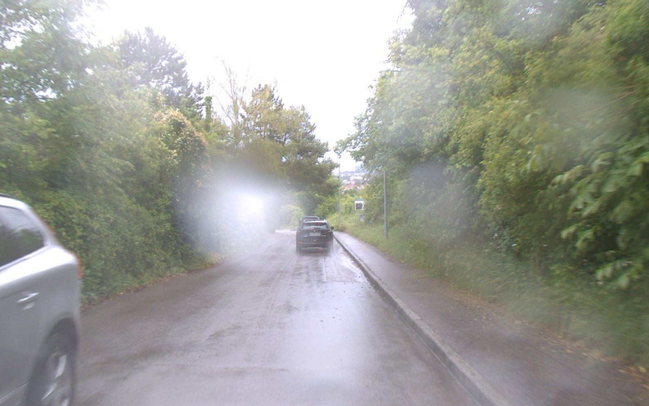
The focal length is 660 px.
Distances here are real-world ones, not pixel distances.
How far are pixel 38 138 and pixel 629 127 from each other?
8.91m

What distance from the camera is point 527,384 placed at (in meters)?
5.87

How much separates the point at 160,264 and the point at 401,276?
5.94 metres

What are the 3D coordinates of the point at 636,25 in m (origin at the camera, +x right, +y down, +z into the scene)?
(2.73, -1.48, 5.80)

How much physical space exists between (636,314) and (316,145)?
177 ft

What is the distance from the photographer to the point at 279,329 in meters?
9.52

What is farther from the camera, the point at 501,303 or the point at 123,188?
the point at 123,188

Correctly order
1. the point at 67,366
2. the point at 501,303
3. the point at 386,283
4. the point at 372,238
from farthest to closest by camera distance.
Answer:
the point at 372,238 > the point at 386,283 > the point at 501,303 > the point at 67,366

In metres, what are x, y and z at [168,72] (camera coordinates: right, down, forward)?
(-12.04, -9.56, 51.23)

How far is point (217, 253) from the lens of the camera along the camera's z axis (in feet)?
75.1

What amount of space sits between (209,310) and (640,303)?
7045mm

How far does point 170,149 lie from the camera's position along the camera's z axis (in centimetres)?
1543

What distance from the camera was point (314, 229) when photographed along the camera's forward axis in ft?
97.9

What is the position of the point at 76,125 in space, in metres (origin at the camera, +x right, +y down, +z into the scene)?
(-3.95, -1.17, 10.53)

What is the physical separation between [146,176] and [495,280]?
8469mm

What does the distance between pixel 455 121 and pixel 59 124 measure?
21.3 ft

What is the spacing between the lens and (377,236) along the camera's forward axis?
32.3m

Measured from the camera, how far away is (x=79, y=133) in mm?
10281

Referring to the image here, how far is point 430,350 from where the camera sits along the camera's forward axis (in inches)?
321

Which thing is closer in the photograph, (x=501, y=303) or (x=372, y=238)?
(x=501, y=303)

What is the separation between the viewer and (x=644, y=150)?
5.86m

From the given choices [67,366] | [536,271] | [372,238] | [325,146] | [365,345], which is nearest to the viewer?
[67,366]

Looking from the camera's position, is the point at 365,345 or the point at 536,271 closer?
the point at 365,345
